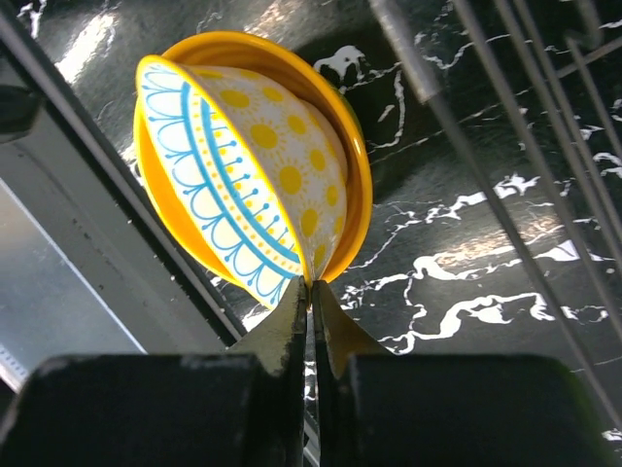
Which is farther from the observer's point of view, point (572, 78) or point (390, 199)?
point (390, 199)

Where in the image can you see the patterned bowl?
(255, 170)

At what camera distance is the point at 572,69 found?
0.167 metres

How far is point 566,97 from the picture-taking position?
0.173 metres

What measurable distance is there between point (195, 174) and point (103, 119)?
0.150m

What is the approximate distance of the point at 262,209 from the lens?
20.1 cm

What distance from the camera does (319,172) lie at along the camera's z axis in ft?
0.456

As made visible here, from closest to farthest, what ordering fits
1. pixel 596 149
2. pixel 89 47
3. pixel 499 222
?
pixel 596 149 < pixel 499 222 < pixel 89 47

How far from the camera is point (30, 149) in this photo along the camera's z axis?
33.2 centimetres

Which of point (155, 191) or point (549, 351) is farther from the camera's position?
point (549, 351)

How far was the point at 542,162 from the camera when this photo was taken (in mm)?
189

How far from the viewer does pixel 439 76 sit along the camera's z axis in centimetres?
18.8

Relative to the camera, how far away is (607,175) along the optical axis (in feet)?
0.593

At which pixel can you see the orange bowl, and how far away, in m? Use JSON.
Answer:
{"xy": [359, 165], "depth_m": 0.160}

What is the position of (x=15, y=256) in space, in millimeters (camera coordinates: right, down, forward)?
(-347, 22, 435)

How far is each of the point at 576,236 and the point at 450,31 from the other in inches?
4.88

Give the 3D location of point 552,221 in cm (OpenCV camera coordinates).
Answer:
(12.6, -0.9, 20.0)

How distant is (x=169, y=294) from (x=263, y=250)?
20.1cm

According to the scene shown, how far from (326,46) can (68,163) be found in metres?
0.252
